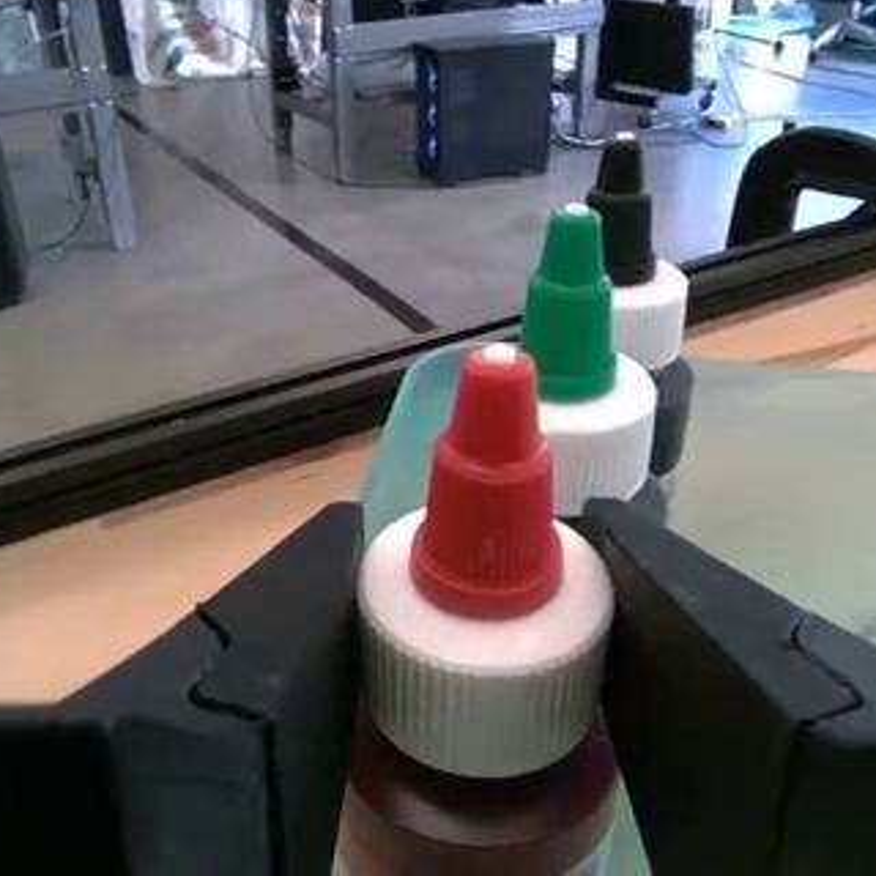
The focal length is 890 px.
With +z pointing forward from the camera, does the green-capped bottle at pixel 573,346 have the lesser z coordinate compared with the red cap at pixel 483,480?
no
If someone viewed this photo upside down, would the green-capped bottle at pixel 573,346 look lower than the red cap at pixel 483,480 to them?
yes
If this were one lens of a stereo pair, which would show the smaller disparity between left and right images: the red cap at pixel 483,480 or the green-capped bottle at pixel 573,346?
the green-capped bottle
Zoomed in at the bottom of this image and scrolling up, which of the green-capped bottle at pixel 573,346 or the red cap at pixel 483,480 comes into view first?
the red cap
